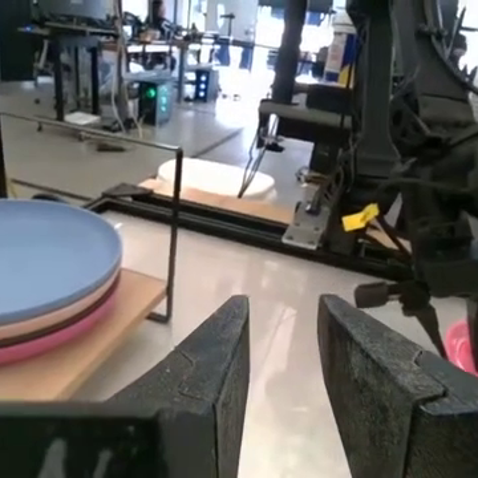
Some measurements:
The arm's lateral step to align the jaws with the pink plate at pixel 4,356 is 0.173 m to the left.
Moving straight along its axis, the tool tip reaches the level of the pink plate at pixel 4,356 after 0.148 m.
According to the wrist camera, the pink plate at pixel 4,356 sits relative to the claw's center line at 0.115 m down.
